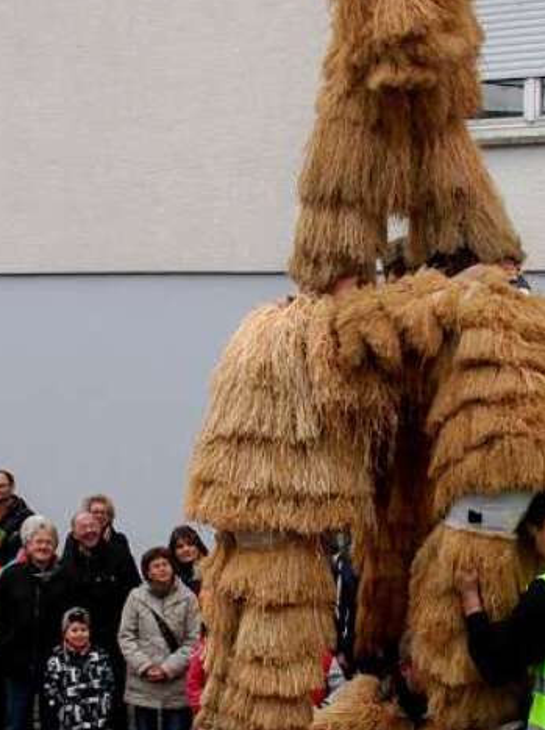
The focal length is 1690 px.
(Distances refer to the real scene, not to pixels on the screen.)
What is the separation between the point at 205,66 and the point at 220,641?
29.1ft

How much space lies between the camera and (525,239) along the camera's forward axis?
36.9 feet

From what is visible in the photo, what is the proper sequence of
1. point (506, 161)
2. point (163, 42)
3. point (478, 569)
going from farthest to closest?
point (163, 42) > point (506, 161) > point (478, 569)

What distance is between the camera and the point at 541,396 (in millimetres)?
4672

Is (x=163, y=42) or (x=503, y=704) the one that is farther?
(x=163, y=42)

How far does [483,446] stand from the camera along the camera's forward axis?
461 centimetres

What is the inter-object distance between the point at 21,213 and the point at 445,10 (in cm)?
1006

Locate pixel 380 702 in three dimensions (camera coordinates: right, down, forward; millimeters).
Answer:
(343, 1079, 5332)

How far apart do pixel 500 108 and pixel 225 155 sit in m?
2.43

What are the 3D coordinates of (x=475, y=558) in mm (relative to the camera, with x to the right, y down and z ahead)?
(564, 537, 4645)

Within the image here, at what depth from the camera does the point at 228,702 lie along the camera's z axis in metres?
4.90

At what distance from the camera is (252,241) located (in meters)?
13.0

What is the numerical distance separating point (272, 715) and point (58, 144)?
10.1 metres

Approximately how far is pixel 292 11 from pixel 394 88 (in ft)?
25.9

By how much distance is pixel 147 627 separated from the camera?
9.59 m

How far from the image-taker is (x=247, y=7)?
1298cm

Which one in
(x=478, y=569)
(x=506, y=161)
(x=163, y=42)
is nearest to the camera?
(x=478, y=569)

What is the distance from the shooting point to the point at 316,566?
485cm

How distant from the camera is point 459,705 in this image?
15.5 feet

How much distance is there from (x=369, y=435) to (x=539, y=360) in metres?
0.55

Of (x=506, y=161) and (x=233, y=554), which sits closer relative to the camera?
(x=233, y=554)

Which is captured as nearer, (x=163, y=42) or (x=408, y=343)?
(x=408, y=343)

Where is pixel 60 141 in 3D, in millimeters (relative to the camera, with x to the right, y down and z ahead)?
(-1755, -1842, 14352)
